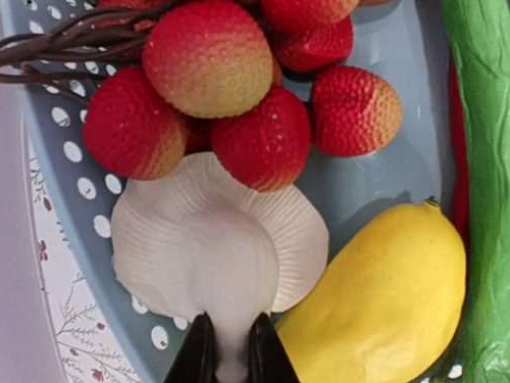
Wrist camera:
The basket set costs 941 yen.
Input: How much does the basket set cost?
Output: The basket set costs 941 yen.
Input: Would a ruler show the red fruits @ (213, 53) as wider than 60 mm? Write 1 for yes and 0 for no.
Output: 0
Input: Please give distance of the red fruits @ (213, 53) from the yellow fruit @ (387, 298). Answer in millimeters. Roughly is fine. Use a full sentence.
Output: As the crow flies, the red fruits @ (213, 53) to the yellow fruit @ (387, 298) is 92 mm.
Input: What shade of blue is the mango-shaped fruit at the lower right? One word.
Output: Yellow
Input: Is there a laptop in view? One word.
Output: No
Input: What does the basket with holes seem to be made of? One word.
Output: Plastic
